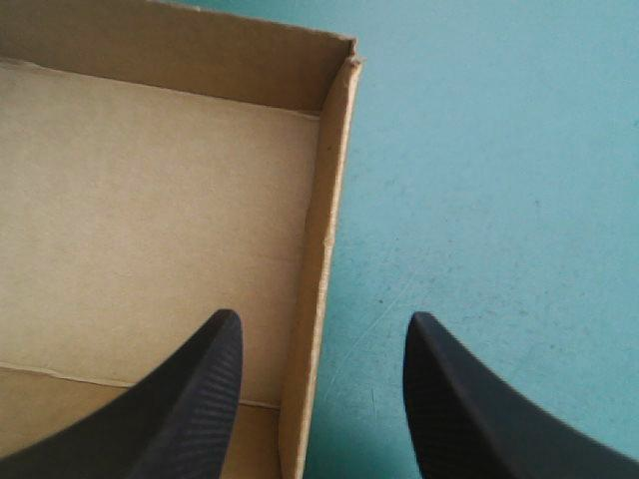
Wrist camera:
> What's the straight distance from the point at (86, 337) over to the tray floor at (151, 200) (centimetres)? Answer in JSON.
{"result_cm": 8.5}
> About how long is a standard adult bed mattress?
A standard adult mattress is usually about 1.9 to 2 metres long.
> In this picture, how far from the camera is the point at (271, 223) (centimetres)? Answer in JSON.
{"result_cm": 29.5}
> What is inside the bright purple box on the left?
The box on the left is brown rather than purple, and the part of it in view looks empty.
> is the point at (345, 44) more distant from the lens than the point at (621, 140)
Answer in JSON.
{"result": false}
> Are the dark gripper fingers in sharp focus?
No, they look soft and blurry.
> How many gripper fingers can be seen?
Two gripper fingers can be seen.
